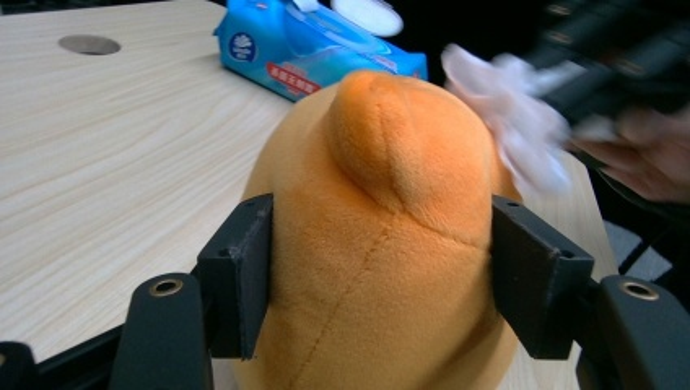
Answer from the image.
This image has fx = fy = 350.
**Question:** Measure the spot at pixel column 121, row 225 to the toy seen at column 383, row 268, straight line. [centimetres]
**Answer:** 18.0 cm

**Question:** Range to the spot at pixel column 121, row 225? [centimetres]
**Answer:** 19.5 cm

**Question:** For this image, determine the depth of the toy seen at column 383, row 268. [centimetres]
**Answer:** 7.3 cm

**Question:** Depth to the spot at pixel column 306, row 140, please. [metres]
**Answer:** 0.086 m

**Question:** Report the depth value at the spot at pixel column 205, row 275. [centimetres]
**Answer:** 6.6 cm

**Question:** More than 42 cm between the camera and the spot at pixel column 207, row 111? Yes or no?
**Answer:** no

